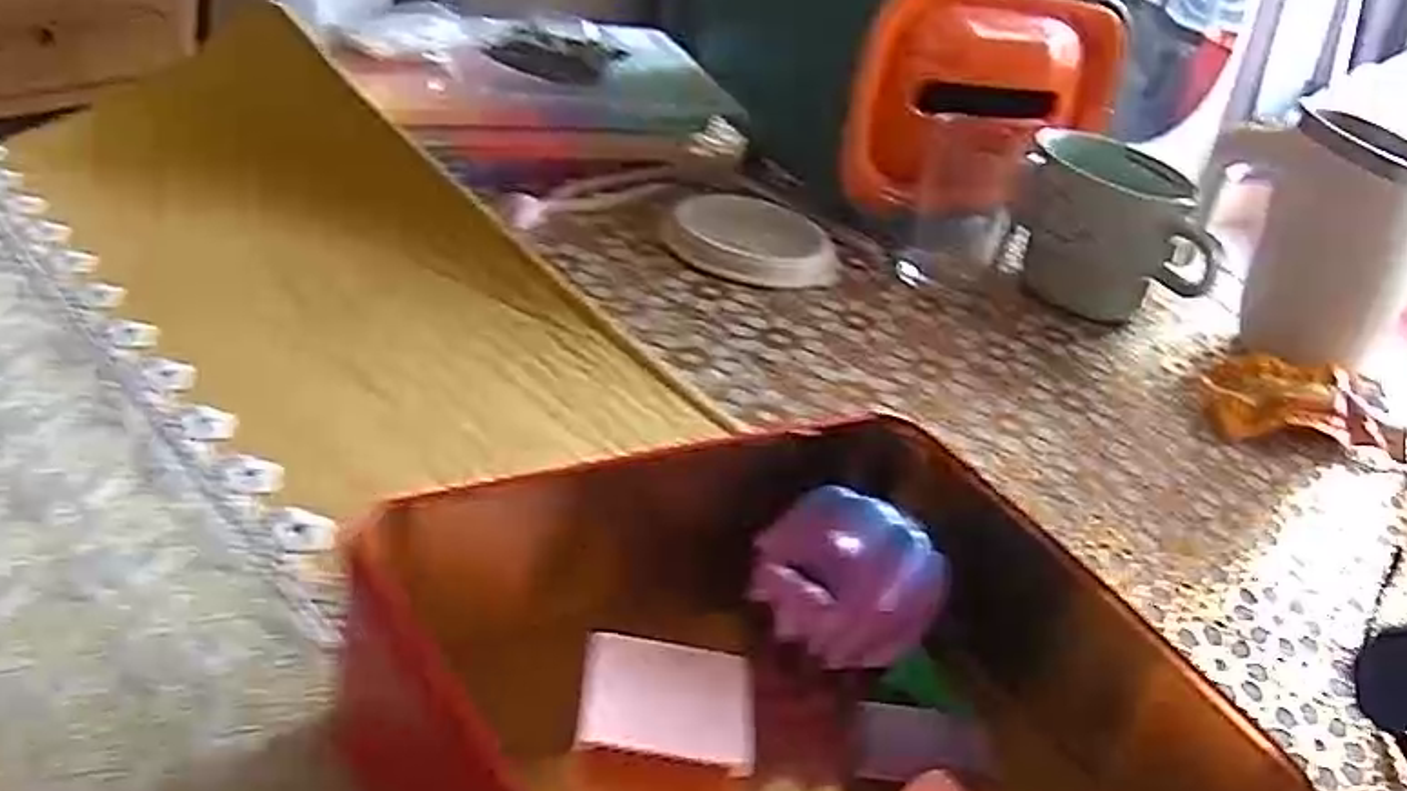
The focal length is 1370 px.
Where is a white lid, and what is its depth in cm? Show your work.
Position in the image: (751, 240)
Edges: (663, 218), (839, 262)
Size in pixels = √((839 − 663)² + (262 − 218)²) = 181 px
Actual size ≈ 8.4 cm
Depth = focal length × actual size ÷ size in pixels = 1370 × 8.4 ÷ 181 = 63.6 cm
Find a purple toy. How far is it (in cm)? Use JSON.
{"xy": [842, 571], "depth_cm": 34.9}
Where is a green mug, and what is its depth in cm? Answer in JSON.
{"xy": [1104, 224], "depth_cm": 58.7}
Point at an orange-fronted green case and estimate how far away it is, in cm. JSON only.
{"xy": [960, 91], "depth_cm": 61.1}
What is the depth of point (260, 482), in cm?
42.7
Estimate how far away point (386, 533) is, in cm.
32.2
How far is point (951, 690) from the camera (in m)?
0.382
